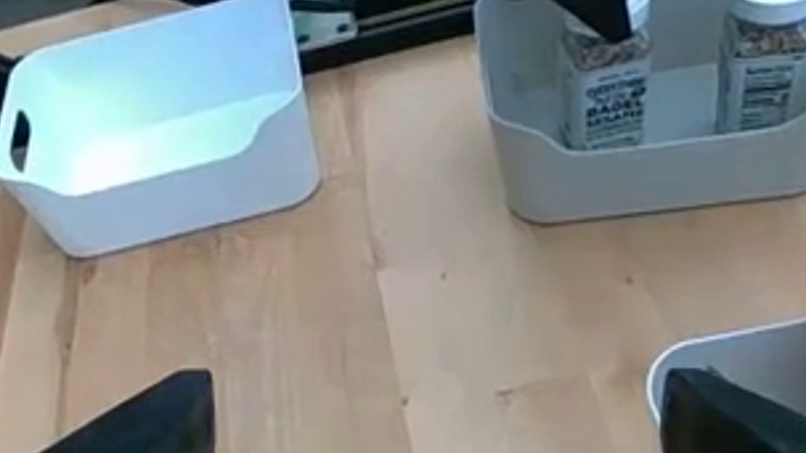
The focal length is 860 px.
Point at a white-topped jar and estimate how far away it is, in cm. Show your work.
Position in the image: (603, 67)
Edges: (560, 62), (650, 62)
Span in pixels = 650 - 560 = 90 px
True span ≈ 4.9 cm
Distance = focal length × true span / span in pixels = 860 × 4.9 / 90 = 46.8 cm
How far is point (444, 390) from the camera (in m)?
0.44
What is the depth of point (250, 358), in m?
0.48
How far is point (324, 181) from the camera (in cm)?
56.7
